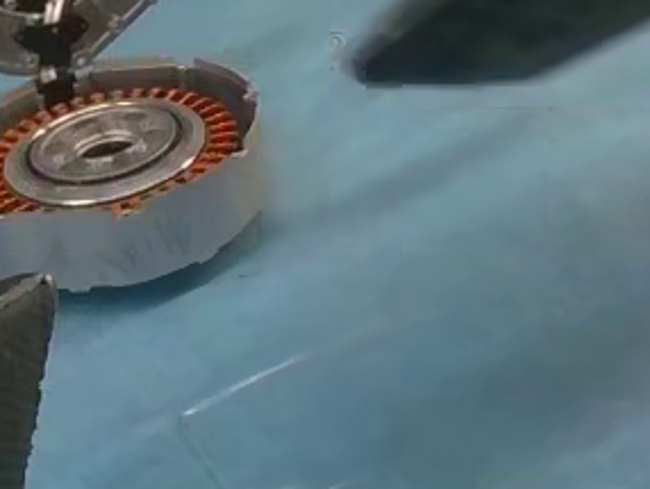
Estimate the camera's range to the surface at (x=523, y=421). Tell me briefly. The depth is 19.3cm.
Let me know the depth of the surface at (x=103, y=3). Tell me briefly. 26.0cm.
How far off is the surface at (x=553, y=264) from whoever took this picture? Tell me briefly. Depth: 23.3cm.
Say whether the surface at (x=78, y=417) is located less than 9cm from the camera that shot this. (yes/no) no
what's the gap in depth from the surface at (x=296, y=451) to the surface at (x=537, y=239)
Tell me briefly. Something like 5.1cm.
